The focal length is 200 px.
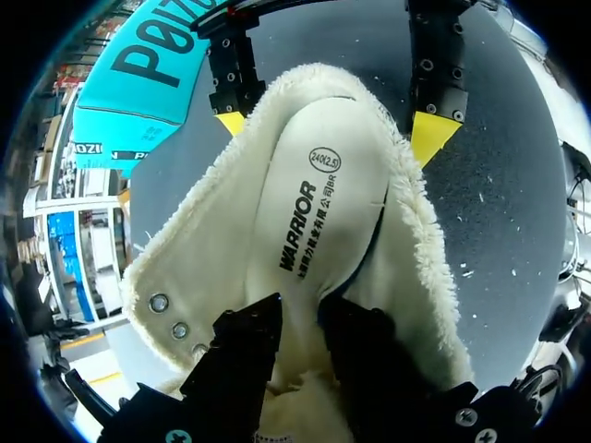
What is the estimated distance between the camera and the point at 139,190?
0.28m

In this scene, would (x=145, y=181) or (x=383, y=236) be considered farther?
(x=145, y=181)

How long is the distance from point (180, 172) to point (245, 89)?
16.2 cm

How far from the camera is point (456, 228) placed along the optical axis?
8.3 centimetres

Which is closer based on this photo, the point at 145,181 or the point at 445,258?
the point at 445,258

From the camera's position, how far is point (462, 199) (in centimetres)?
8.0

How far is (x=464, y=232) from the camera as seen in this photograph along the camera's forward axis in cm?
8.1

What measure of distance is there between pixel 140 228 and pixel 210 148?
0.27 meters

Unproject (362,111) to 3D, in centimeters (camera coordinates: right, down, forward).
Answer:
(2.9, -5.5, 7.7)

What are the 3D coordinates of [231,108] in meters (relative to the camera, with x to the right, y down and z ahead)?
(-0.038, -0.064, 0.087)

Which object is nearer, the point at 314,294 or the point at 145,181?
the point at 314,294

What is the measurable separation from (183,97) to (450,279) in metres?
0.31

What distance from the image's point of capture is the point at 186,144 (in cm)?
18.7

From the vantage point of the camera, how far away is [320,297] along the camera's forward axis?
0.10 metres

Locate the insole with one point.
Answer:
(319, 197)

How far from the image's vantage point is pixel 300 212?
9.5 centimetres

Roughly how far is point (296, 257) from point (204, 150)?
0.15 m

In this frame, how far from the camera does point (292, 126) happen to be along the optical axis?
0.297 feet
